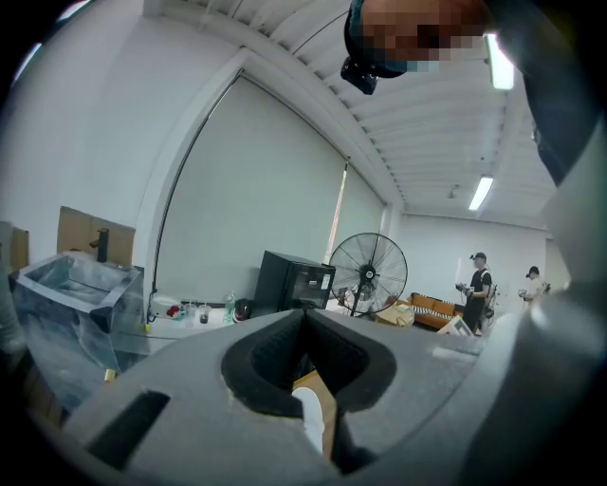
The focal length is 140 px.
Question: From the point at <224, 312>, how far is the point at <322, 178>? Give it in m. No need to be exact. Answer in JSON.
Answer: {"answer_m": 1.8}

Question: When you look at this picture and think about how far things are from the camera, which would you say is nearer, the point at <415, 151> or the point at <234, 278>? Answer in JSON.
Answer: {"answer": "point at <234, 278>"}

Question: Distance of the point at <322, 178> from camera < 4 m? Answer in JSON.
Answer: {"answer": true}

